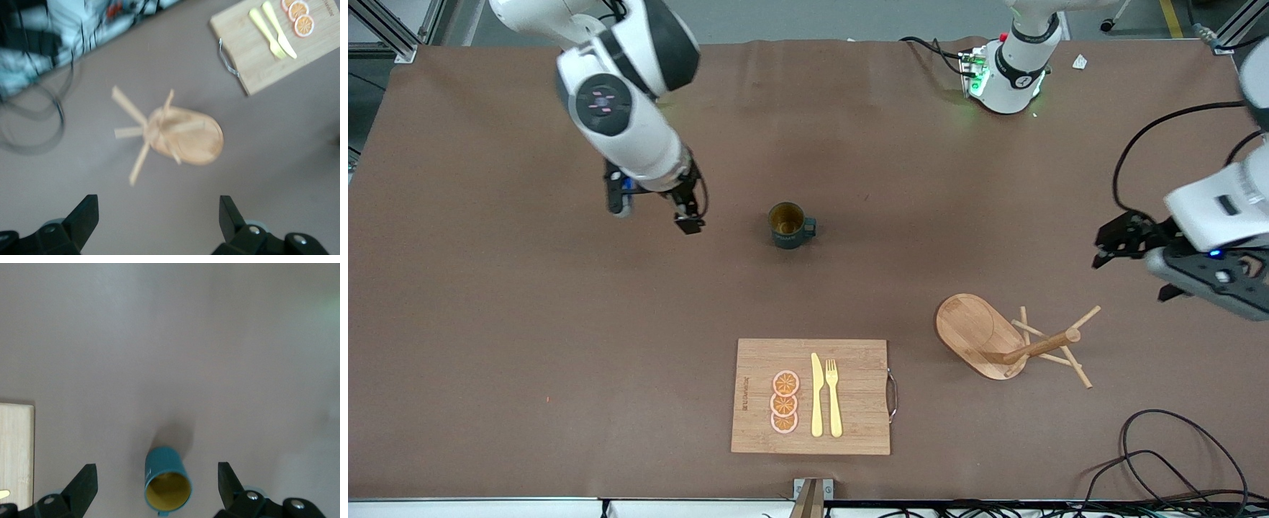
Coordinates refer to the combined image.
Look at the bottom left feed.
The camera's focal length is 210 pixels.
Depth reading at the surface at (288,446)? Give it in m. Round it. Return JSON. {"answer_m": 0.47}
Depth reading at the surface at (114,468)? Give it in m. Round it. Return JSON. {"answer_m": 0.42}
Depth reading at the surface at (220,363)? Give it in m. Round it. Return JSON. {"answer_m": 0.41}
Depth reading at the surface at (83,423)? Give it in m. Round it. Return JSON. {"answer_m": 0.39}
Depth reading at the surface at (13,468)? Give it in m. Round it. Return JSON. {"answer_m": 0.38}
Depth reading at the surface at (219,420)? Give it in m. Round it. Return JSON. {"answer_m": 0.43}
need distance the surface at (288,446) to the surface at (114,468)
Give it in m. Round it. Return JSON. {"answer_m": 0.39}
